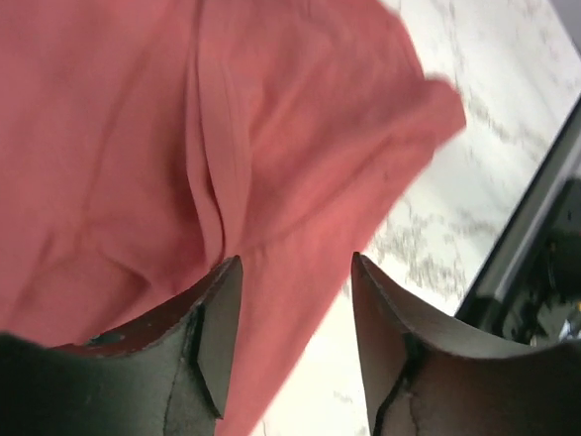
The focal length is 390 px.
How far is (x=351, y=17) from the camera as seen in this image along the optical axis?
281 mm

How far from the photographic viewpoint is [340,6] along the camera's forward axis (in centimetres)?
27.9

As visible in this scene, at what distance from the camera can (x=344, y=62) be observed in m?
0.278

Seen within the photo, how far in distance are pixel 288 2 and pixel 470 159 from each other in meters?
0.196

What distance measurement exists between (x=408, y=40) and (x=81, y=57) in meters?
0.229

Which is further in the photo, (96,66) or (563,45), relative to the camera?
(563,45)

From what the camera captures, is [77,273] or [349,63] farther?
[349,63]

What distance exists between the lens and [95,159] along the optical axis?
0.203 metres

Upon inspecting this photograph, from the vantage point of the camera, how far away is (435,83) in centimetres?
27.3

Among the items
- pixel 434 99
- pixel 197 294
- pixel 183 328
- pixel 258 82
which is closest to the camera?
pixel 183 328

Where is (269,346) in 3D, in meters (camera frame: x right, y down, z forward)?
(-0.012, 0.077, 0.233)

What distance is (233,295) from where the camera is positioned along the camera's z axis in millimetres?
126

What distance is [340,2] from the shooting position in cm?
27.9

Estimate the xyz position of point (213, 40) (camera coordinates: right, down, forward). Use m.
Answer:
(-0.047, -0.109, 0.238)

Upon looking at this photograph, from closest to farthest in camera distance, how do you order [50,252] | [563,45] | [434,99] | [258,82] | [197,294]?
[197,294] < [50,252] < [258,82] < [434,99] < [563,45]

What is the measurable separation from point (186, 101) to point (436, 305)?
232mm

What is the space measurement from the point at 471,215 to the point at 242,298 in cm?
21.1

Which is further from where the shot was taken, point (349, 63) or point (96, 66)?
point (349, 63)

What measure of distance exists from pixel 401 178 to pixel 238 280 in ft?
0.627

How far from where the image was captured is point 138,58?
8.57 inches

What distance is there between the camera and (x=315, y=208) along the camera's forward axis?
25.7 cm

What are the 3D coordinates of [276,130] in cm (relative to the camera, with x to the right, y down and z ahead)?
(-0.9, -5.6, 25.0)

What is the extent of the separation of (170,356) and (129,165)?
0.543 ft
